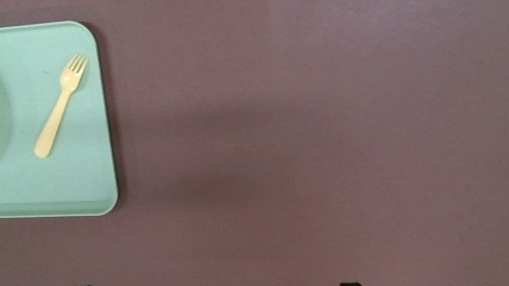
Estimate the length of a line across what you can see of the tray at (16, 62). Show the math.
Actual size ≈ 27.1 cm
Edges: (2, 28), (7, 216)
Apparent size = √((7 − 2)² + (216 − 28)²) = 188 px
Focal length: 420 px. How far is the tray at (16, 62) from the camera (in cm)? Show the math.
Depth = focal length × actual size / apparent size = 420 × 27.1 / 188 = 60.5 cm
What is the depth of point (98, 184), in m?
0.583
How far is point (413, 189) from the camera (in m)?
0.529
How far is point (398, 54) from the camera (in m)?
0.493
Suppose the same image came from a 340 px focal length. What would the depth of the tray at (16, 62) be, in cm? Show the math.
Depth = focal length × actual size / apparent size = 340 × 27.1 / 188 = 49.0 cm
